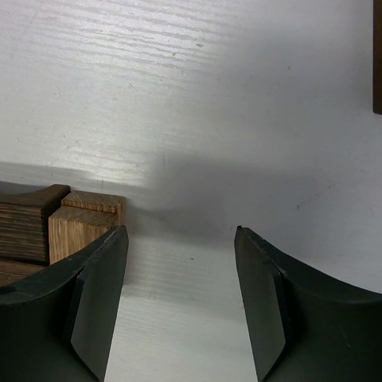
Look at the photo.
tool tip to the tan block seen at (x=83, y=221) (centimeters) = 4
